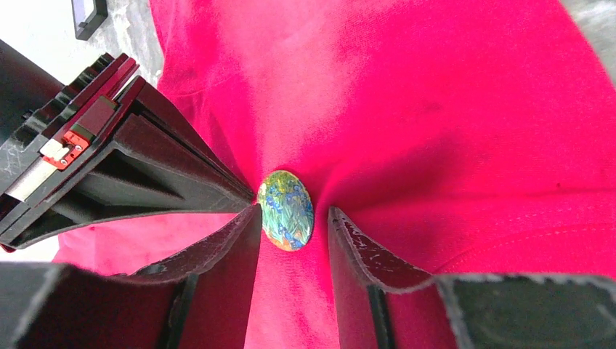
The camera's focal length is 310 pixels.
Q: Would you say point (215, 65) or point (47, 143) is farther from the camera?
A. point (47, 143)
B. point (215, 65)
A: B
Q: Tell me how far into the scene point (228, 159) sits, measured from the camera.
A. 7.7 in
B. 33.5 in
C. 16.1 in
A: A
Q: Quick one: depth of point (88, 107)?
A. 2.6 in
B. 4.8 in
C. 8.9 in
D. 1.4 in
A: B
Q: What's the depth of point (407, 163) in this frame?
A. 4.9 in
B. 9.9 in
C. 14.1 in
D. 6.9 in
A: A
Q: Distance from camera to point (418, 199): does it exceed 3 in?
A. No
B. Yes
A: B
